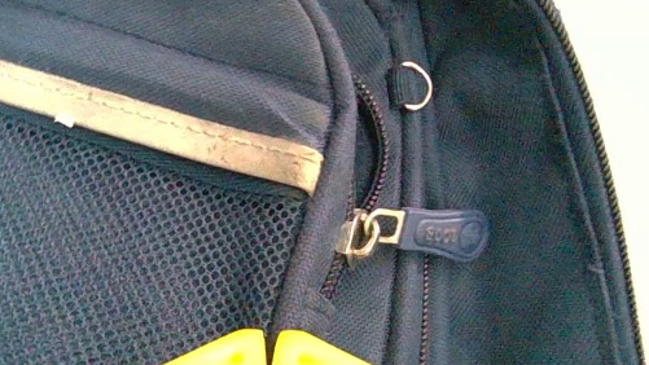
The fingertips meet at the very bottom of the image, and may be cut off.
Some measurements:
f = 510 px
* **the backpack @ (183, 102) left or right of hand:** Left.
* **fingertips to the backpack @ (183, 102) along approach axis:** 4 centimeters.
